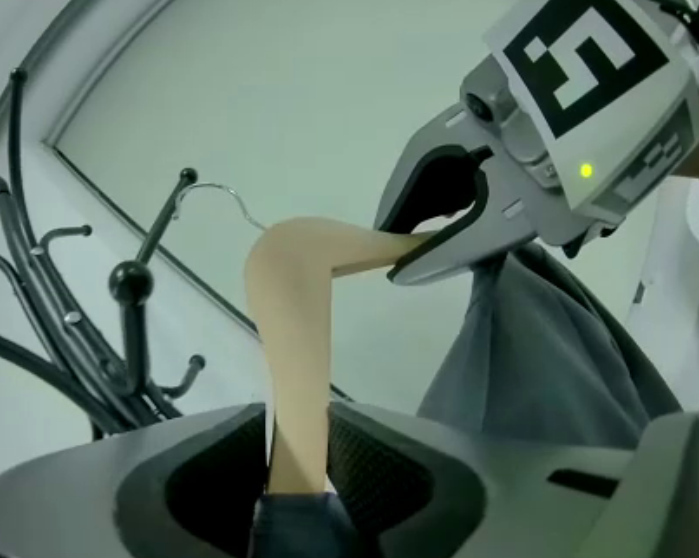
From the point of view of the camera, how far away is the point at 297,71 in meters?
0.638

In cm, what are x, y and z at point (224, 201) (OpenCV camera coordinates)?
(-32.0, -20.5, 61.3)

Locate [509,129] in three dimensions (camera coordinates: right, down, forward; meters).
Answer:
(0.080, -0.071, 0.112)

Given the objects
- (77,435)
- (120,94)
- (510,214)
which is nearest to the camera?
(510,214)

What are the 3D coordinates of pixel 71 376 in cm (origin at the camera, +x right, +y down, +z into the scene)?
(-19.2, 7.3, 11.5)

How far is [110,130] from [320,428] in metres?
1.116

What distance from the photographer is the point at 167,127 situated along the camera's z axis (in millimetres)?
613

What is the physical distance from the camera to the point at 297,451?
0.313ft

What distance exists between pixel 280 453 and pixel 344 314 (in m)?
0.526

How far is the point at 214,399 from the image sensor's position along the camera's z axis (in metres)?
0.409

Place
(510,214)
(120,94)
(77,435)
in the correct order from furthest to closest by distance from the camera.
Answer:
(120,94), (77,435), (510,214)

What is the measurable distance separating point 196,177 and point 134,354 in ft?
0.772

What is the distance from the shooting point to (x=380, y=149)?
64.0 cm

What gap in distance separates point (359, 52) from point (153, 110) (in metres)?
0.685

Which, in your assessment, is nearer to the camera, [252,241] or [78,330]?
[78,330]

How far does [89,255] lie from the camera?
403mm

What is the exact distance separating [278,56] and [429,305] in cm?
84.4

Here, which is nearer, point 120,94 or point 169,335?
point 169,335

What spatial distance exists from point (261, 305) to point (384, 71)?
2.704ft

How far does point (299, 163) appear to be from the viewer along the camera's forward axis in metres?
0.628

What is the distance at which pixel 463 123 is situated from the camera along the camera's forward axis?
0.470 ft

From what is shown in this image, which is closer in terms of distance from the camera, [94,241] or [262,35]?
[94,241]

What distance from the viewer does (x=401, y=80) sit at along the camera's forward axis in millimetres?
651
